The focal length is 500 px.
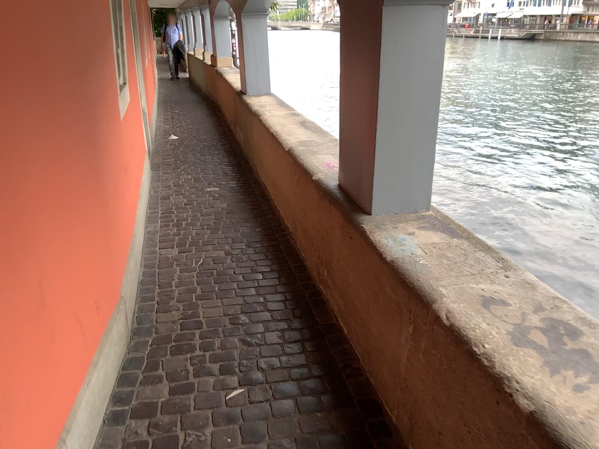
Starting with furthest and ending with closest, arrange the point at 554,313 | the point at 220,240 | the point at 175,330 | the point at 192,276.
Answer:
the point at 220,240 → the point at 192,276 → the point at 175,330 → the point at 554,313

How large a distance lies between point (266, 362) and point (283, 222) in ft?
5.28

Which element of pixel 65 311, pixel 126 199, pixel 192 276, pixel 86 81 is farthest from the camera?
pixel 192 276

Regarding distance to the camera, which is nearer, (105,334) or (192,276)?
(105,334)

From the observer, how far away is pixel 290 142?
343cm

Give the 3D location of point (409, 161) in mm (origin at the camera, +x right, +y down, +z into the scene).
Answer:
(486, -268, 2105)

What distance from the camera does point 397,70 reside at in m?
1.94

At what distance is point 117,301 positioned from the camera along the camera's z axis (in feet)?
7.06

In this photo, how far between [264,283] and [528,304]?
1.60 meters

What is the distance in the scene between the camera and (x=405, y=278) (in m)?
1.66

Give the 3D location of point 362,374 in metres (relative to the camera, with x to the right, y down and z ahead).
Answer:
(0.29, 0.63, 2.10)

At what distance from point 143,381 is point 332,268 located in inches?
39.9

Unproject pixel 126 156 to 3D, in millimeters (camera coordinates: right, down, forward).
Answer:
(-956, -387, 2834)

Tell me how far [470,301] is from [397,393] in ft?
1.56

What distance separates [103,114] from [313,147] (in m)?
1.50

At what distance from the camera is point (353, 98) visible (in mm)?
2189

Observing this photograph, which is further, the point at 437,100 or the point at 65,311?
the point at 437,100

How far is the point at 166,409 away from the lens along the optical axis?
1878 millimetres

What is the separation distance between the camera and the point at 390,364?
5.93 ft

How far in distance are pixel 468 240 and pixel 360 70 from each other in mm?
832

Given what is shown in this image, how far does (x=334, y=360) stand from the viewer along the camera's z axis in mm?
2170

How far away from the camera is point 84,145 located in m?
1.78
